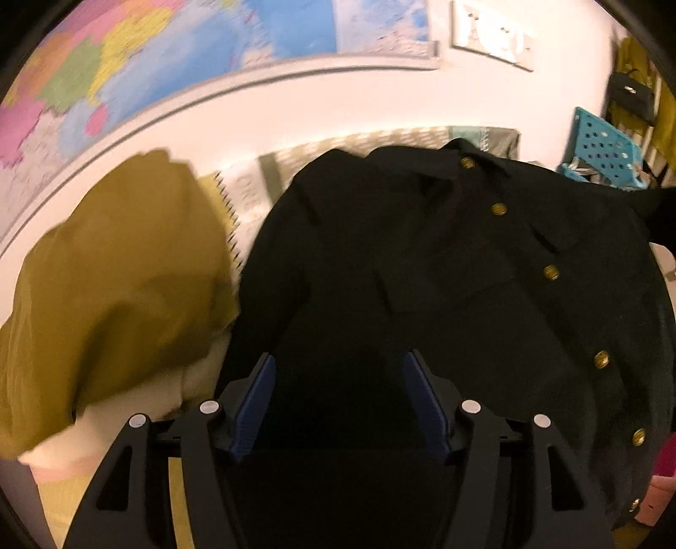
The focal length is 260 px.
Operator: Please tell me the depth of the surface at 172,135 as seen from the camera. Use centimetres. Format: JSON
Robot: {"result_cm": 19.2}
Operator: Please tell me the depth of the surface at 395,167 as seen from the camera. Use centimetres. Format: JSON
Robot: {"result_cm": 22.5}
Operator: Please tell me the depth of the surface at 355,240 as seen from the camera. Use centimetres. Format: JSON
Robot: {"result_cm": 18.5}
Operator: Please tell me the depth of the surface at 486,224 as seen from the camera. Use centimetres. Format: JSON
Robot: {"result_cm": 20.2}
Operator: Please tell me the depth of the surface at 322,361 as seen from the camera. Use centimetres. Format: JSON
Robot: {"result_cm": 14.1}
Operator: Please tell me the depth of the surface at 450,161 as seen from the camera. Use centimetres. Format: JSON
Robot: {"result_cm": 23.7}
